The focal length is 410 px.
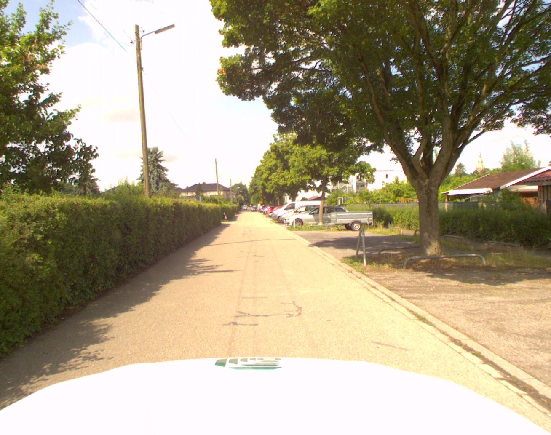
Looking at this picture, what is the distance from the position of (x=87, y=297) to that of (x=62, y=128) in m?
2.92

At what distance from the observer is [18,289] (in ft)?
14.4

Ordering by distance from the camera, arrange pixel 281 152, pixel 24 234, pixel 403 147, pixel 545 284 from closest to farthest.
pixel 24 234 < pixel 545 284 < pixel 403 147 < pixel 281 152

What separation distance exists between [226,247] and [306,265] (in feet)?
15.9

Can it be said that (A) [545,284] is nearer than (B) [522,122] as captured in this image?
Yes

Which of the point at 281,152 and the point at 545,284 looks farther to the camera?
the point at 281,152

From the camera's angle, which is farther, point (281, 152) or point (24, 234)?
point (281, 152)

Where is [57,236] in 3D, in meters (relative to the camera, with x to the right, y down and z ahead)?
(-3.00, 0.26, 5.36)

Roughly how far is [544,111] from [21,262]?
13421 mm

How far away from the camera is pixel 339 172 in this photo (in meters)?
23.7

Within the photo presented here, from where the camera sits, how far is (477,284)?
782 cm

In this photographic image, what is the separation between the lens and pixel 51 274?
508 centimetres

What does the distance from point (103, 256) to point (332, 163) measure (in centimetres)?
2179

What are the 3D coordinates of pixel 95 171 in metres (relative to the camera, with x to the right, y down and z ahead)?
(-3.64, -0.92, 7.90)

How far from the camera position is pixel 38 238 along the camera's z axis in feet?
16.0

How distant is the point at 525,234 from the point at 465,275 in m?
7.25

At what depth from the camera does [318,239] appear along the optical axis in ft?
58.4

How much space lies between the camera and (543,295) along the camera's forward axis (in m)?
6.79

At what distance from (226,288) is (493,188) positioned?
17205mm

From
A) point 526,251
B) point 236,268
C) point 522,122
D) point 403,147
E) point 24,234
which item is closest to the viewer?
point 24,234

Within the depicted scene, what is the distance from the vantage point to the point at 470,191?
72.8 ft

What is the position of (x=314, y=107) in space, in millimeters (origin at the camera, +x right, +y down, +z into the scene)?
(1080, -3240, 12216)

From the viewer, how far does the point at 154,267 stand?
32.3ft
